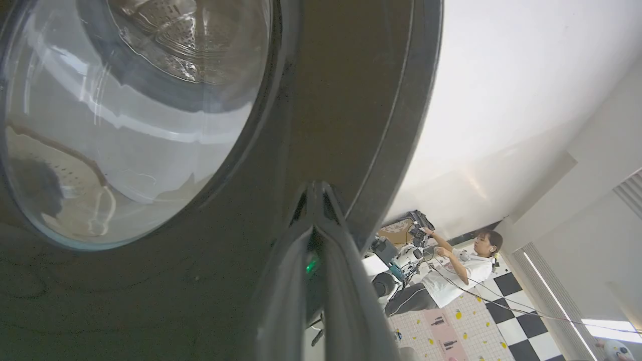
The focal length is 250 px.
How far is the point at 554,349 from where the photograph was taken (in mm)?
2526

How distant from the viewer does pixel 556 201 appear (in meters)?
2.458

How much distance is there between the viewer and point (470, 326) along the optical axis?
2743mm

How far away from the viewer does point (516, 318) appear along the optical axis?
2713 millimetres

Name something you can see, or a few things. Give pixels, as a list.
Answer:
- person (451, 276)

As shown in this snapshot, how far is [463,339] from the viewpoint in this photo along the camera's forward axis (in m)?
2.707

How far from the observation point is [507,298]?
110.55 inches

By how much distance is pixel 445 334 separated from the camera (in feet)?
9.020

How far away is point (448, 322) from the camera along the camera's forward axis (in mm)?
2791
